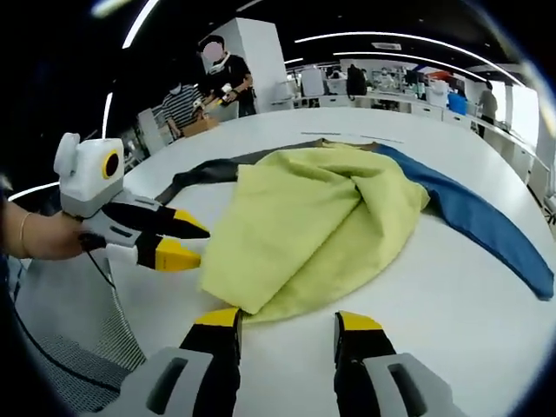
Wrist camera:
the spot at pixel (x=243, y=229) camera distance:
180 millimeters.
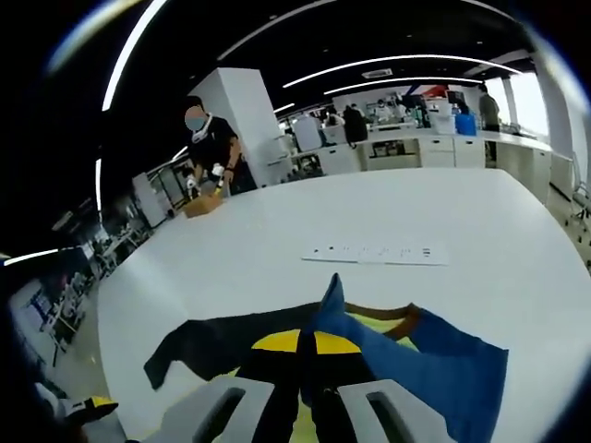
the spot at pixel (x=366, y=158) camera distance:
2529 millimeters.
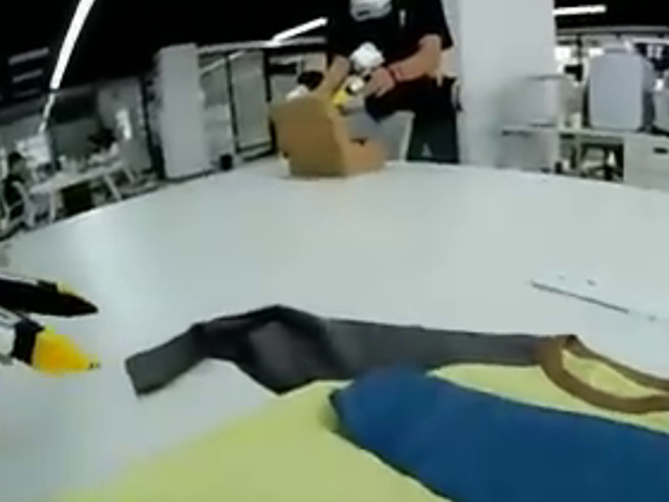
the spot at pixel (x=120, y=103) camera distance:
5712 millimeters.
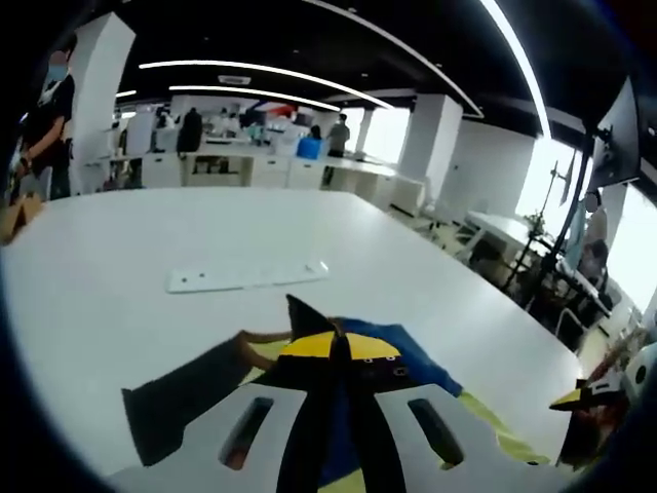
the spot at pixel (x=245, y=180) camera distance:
2213 millimeters.
